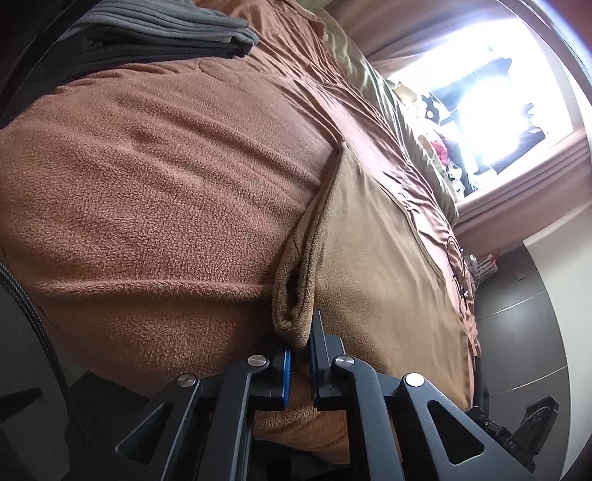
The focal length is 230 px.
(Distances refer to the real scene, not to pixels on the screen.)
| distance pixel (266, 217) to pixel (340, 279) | 3 inches |
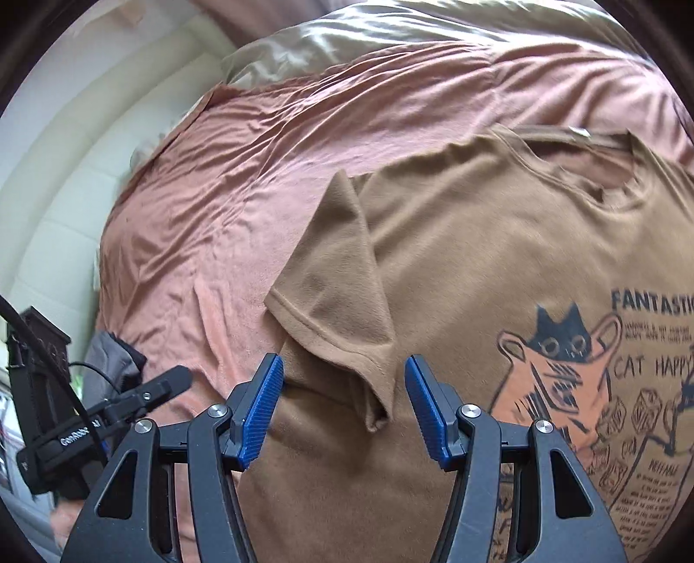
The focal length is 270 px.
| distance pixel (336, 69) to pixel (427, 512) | 30 inches |
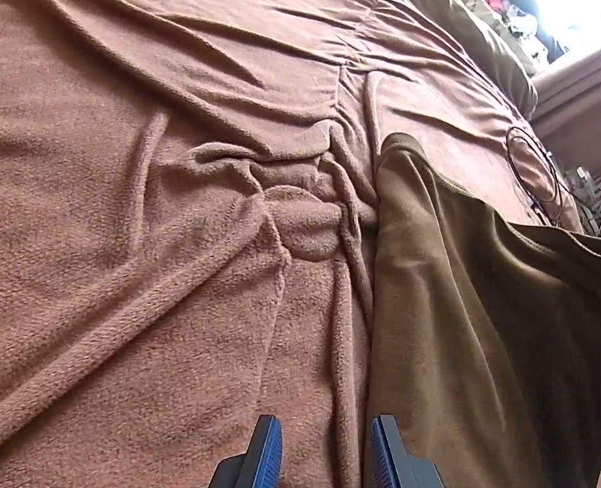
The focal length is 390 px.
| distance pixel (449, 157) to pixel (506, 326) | 10 inches |
